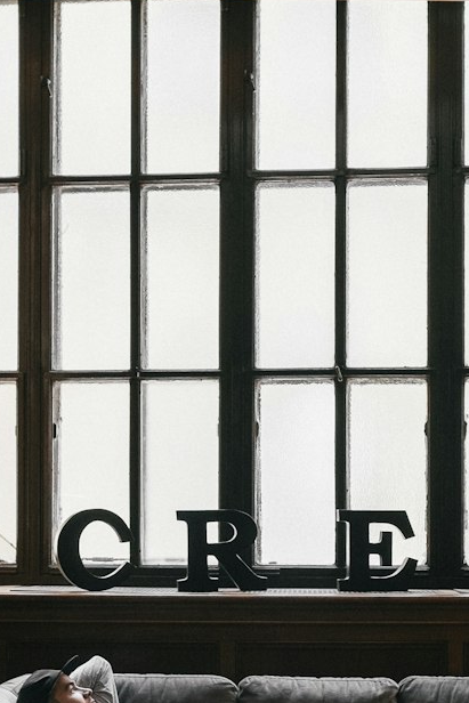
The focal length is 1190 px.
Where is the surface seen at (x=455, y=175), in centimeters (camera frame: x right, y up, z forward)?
(83, 65, 446)

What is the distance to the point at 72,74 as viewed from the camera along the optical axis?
469 centimetres

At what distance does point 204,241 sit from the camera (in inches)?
180

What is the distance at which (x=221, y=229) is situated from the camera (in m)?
4.55

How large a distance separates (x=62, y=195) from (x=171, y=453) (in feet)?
3.50

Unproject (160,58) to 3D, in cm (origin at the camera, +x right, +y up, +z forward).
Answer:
(-28, 111, 466)

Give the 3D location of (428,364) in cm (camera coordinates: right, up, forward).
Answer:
(72, -5, 442)

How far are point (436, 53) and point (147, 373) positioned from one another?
5.30 feet

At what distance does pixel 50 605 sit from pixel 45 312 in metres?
1.12

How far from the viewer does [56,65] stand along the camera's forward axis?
4.69m

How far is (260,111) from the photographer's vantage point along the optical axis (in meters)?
4.60

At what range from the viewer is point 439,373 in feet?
14.4

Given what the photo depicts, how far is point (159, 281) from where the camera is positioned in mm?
4580

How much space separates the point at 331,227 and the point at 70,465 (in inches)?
52.5

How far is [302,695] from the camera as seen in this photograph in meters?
3.81

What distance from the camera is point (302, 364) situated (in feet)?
14.7

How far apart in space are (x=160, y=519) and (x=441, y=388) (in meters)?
1.16

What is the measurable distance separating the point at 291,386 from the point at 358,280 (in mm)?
472
